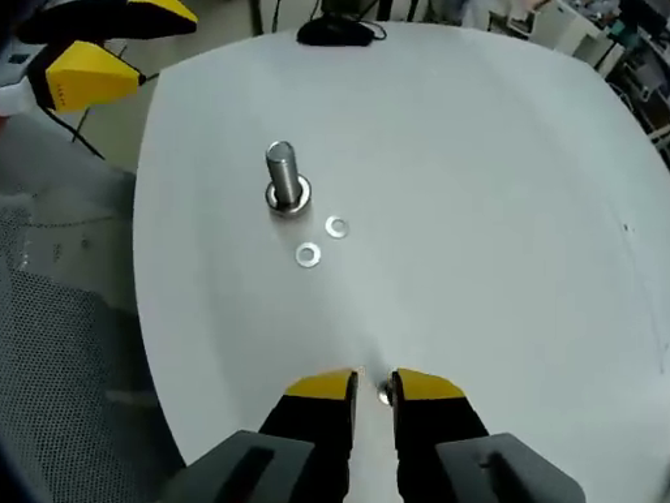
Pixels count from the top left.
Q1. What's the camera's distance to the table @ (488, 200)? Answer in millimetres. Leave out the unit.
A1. 230

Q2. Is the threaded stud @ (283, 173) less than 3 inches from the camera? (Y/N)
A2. N

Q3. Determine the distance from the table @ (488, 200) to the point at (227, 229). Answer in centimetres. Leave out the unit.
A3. 23.6

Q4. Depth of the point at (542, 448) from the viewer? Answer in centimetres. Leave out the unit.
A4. 14.5

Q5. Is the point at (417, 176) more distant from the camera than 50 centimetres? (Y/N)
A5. N

